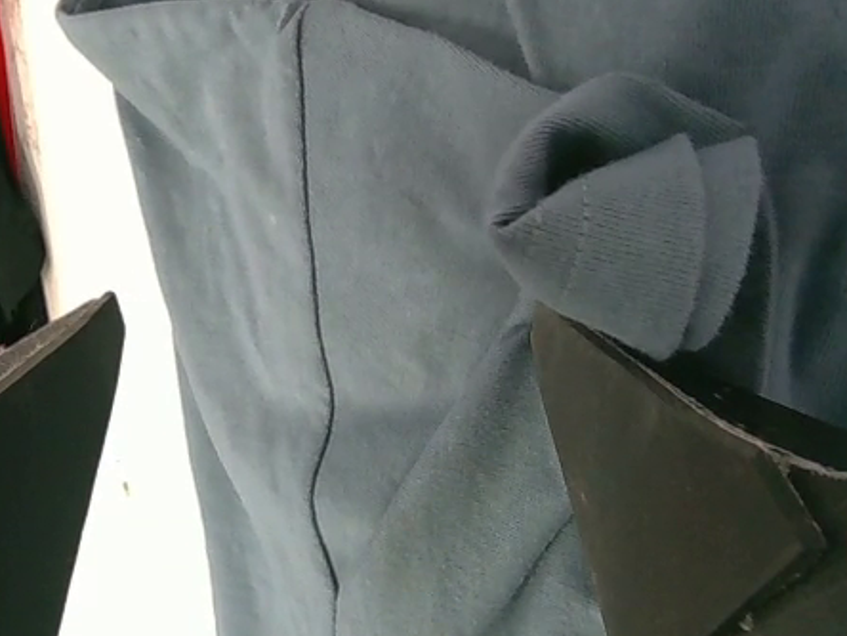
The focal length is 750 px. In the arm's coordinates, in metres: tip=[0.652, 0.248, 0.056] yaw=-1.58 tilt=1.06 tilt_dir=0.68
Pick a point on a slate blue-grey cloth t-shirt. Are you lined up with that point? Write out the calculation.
Slate blue-grey cloth t-shirt: pixel (584, 42)
Where the gripper would land, going straight down: (438, 290)
Offset right in the picture ≈ 0.034 m
Offset up in the picture ≈ 0.053 m
Picture right, in the arm's axes = (cos(yaw), sin(yaw)) = (cos(-1.58), sin(-1.58)) = (-0.009, -1.000)
Picture up, in the arm's axes = (-sin(yaw), cos(yaw)) = (1.000, -0.009)
Move = offset right × picture right + offset up × picture up = 0.034 × (-0.009, -1.000) + 0.053 × (1.000, -0.009) = (0.053, -0.034) m
Goal = tip + move = (0.652, 0.248) + (0.053, -0.034) = (0.705, 0.214) m
Distance to move = √(0.053² + (-0.034)²) = 0.063 m
Lined up (within 0.02 m)? 0.063 ≥ 0.02, so no
